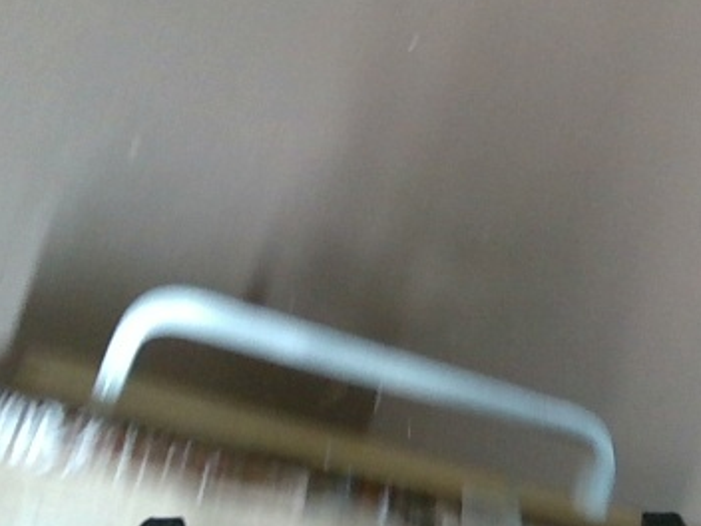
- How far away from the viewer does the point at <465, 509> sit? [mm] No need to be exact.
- Its depth is about 240 mm.
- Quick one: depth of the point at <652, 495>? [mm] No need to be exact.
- It's 416 mm away.
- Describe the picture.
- A blurry, tilted close-up shows a pale, curved handle in front of a grey-brown surface, with a tan strip and streaky, cluttered shapes along the bottom.
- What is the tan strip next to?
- The tan strip is next to a pale, curved bar that looks like a handle.
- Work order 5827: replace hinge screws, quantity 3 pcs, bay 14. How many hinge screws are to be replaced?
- The work order calls for 3 pcs of hinge screws.
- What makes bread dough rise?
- Yeast, usually
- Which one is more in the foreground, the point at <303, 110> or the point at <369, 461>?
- The nearer one is the point at <369, 461>.
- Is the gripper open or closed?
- It looks open.
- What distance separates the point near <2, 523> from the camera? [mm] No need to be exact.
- It's roughly 284 mm from the lens.
